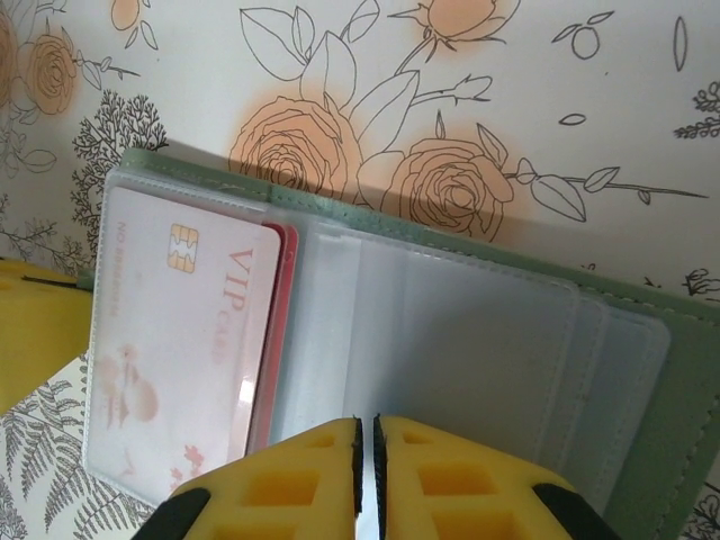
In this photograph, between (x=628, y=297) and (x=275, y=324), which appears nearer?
(x=628, y=297)

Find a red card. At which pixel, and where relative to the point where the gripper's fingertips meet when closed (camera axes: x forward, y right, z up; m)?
[287,281], offset (0.009, -0.019, 0.033)

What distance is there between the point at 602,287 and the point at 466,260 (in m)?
0.026

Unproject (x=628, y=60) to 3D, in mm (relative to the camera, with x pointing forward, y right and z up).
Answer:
(77, 47, 37)

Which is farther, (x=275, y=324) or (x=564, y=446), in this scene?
(x=275, y=324)

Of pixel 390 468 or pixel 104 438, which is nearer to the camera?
pixel 390 468

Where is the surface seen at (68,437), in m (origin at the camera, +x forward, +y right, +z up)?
(0.171, -0.116, -0.066)

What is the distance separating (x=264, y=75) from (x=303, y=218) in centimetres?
4.1

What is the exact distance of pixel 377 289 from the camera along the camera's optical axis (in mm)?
95

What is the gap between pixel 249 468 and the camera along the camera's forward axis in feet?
0.225

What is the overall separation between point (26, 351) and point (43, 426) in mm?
83

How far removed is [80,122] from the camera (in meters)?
0.146

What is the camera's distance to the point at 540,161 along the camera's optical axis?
85 mm

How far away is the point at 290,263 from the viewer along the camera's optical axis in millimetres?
101

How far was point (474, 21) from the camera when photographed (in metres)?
0.088

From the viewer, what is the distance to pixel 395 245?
9.3 cm

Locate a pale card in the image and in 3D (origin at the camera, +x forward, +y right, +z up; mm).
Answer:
(186, 338), at (112, -45, -18)

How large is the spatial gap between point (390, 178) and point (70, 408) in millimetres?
157

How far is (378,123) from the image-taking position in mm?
99
